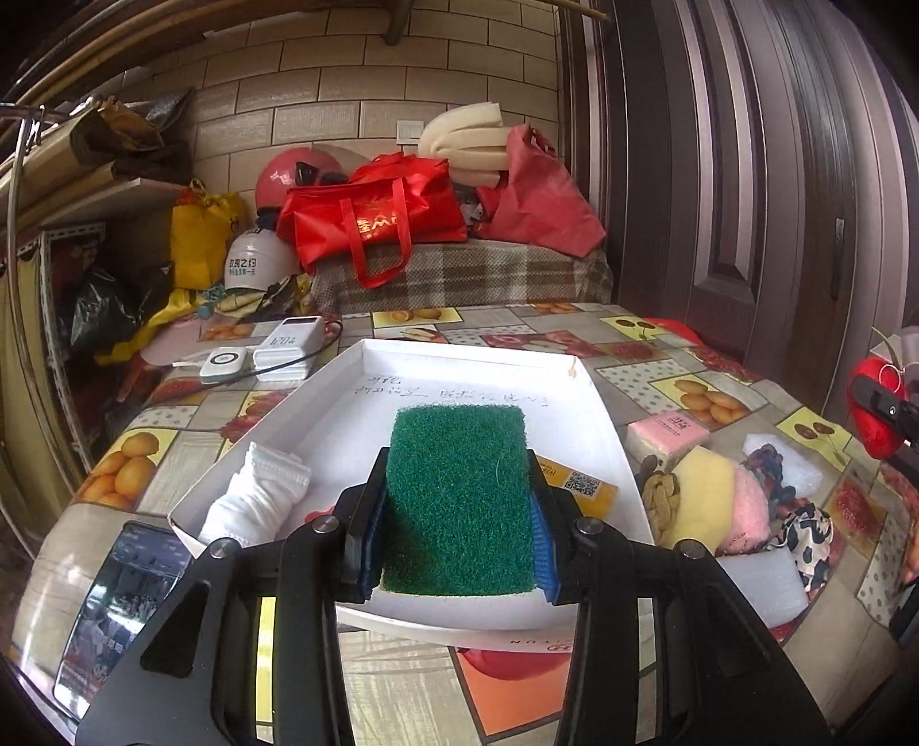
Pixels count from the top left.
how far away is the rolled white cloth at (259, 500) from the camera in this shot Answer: The rolled white cloth at (259, 500) appears at a camera distance of 6.9 inches.
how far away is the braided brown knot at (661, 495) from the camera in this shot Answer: The braided brown knot at (661, 495) appears at a camera distance of 6.5 inches.
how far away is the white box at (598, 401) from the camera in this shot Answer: The white box at (598, 401) appears at a camera distance of 11.0 inches.
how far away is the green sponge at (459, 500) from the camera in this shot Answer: The green sponge at (459, 500) appears at a camera distance of 3.6 inches.
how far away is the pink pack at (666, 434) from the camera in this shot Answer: The pink pack at (666, 434) appears at a camera distance of 10.0 inches.
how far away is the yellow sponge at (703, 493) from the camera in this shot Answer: The yellow sponge at (703, 493) appears at a camera distance of 6.1 inches.
